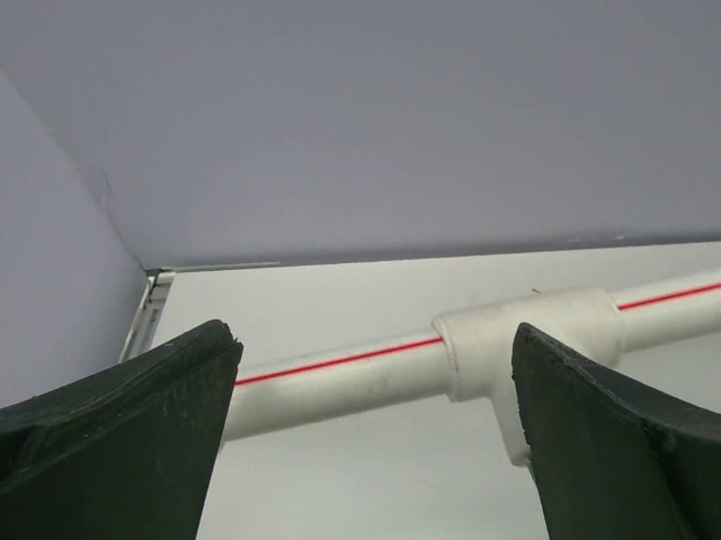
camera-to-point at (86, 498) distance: 0.078 meters.
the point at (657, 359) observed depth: 0.577 meters.
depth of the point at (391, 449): 0.543 meters.
